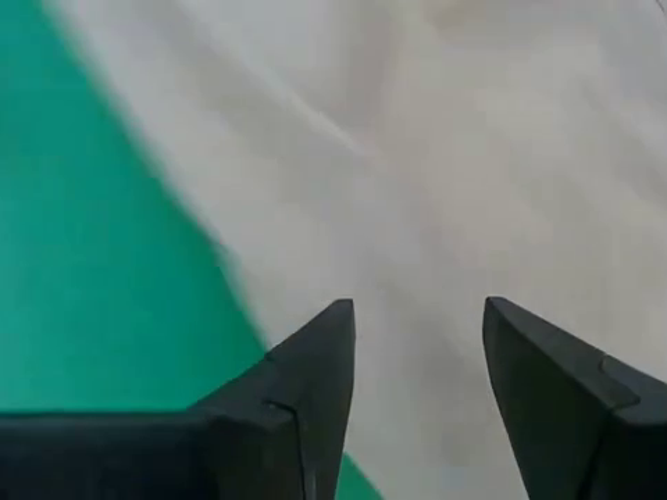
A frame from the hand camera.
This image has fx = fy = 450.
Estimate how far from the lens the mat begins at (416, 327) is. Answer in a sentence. The mat begins at (416, 327) are at a depth of 175 millimeters.
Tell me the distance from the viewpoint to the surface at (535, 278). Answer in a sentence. The depth of the surface at (535, 278) is 180 millimeters.
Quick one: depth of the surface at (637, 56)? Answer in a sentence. In this image, the depth of the surface at (637, 56) is roughly 192 millimeters.
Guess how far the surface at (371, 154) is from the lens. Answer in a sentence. The surface at (371, 154) lies at roughly 181 millimeters from the camera.
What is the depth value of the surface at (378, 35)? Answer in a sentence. In this image, the depth of the surface at (378, 35) is roughly 183 millimeters.
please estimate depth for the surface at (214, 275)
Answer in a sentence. From the look of it, the surface at (214, 275) is 177 millimeters from the camera.
